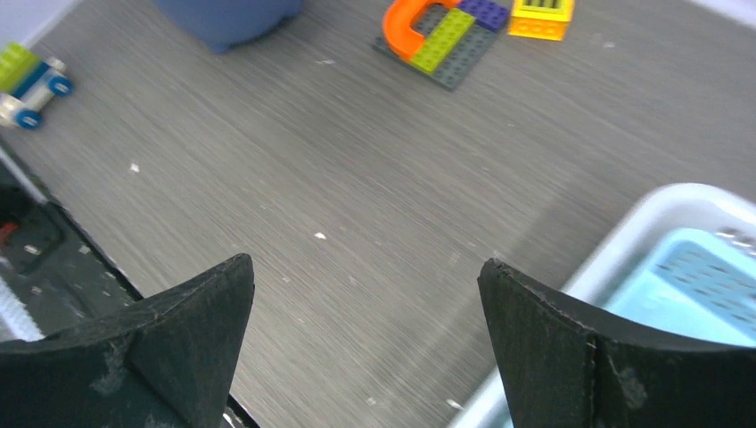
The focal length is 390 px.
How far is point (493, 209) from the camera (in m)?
0.43
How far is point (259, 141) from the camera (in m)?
0.50
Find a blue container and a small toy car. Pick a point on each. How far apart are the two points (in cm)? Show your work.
Blue container: at (224, 22), depth: about 48.3 cm
Small toy car: at (32, 79), depth: about 53.1 cm
Offset in the image plane: about 29.1 cm
Depth offset = 53.1 - 48.3 = 4.8 cm
Total distance = sqrt(offset in the image plane^2 + depth offset^2) = sqrt(29.1^2 + 4.8^2) = 29.5 cm
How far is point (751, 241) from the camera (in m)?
0.25
